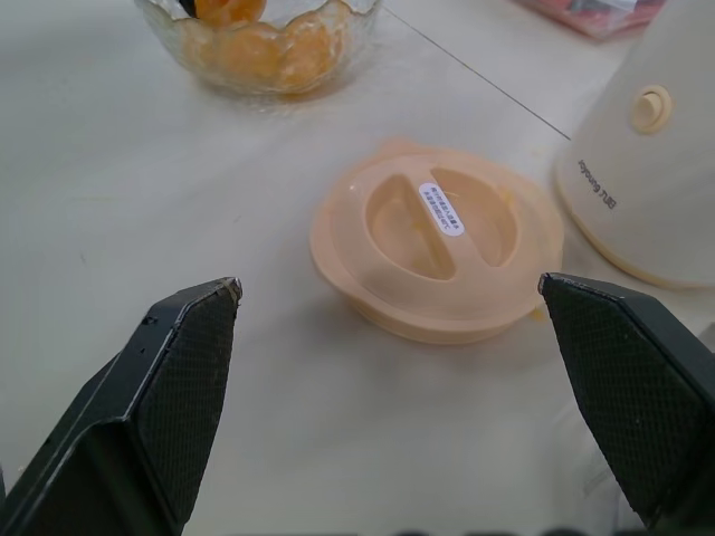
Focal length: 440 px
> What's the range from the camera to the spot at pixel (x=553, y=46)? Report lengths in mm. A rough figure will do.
It's roughly 413 mm from the lens.
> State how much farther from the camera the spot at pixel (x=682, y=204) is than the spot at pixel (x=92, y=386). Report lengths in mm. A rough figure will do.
That's about 153 mm.
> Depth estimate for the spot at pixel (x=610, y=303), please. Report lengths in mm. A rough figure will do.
76 mm.
